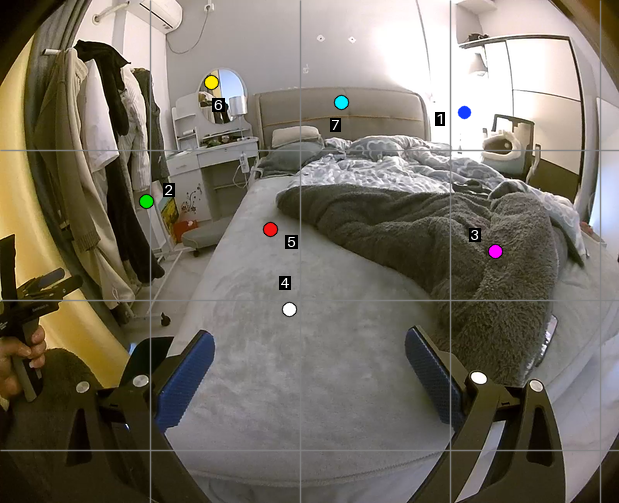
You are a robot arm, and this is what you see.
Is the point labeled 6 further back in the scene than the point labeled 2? yes
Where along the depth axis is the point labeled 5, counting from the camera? Estimated at 65 centimetres.
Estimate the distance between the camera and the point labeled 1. Looks like 164 centimetres.
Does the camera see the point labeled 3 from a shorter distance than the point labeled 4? yes
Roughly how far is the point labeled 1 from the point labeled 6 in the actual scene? My estimate is 239 centimetres.
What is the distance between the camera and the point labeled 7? I'd estimate 161 centimetres.
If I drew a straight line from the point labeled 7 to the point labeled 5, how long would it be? Roughly 158 centimetres in a straight line.
